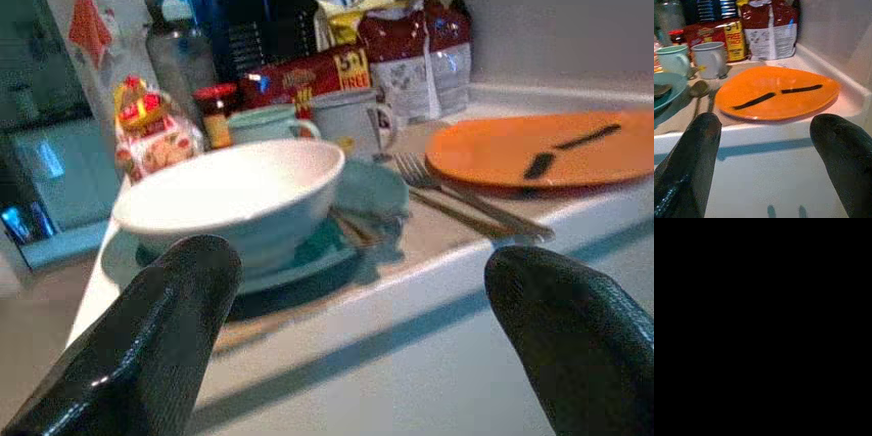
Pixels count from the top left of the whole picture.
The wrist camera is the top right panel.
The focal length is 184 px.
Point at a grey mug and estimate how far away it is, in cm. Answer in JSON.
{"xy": [710, 56], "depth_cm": 42.9}
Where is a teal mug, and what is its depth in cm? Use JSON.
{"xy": [675, 58], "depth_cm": 43.6}
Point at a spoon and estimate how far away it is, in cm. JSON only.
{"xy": [698, 89], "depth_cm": 38.9}
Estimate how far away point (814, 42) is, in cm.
43.9
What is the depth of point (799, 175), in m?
0.348
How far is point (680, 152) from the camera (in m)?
0.064
